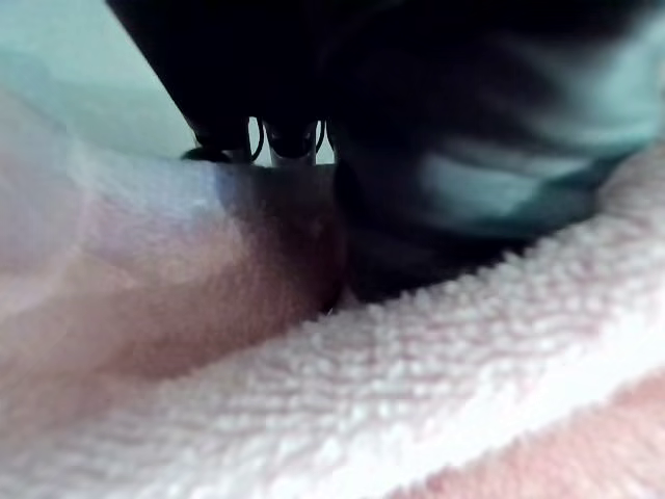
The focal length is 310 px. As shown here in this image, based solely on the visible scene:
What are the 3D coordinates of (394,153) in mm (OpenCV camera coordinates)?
(12, -23, 67)

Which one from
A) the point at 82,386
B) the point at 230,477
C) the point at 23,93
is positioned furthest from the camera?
the point at 23,93

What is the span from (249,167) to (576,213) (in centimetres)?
11.4

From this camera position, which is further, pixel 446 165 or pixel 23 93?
pixel 23 93

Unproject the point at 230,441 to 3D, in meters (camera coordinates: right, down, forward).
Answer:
(-0.021, 0.036, 0.064)

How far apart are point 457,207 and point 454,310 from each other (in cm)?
2.2

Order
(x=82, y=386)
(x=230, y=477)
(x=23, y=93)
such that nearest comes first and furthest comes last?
(x=230, y=477)
(x=82, y=386)
(x=23, y=93)

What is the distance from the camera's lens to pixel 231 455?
6.2 cm

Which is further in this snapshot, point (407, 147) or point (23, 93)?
point (23, 93)

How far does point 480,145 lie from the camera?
0.193ft

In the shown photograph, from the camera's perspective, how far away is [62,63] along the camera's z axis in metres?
0.156

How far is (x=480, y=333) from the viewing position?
0.062 m

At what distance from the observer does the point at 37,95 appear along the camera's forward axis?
15.1 centimetres

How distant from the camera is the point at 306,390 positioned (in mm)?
66

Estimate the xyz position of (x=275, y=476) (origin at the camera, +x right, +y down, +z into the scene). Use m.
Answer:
(-0.012, 0.040, 0.059)

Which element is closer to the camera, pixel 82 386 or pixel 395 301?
pixel 395 301

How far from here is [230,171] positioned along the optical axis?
13.4 cm

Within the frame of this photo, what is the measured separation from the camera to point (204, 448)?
0.064 metres

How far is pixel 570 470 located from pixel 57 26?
270mm

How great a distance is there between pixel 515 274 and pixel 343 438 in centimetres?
4.7

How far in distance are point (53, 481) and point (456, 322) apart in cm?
9.3

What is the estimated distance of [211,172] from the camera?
13.4cm

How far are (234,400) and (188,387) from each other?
1.7cm
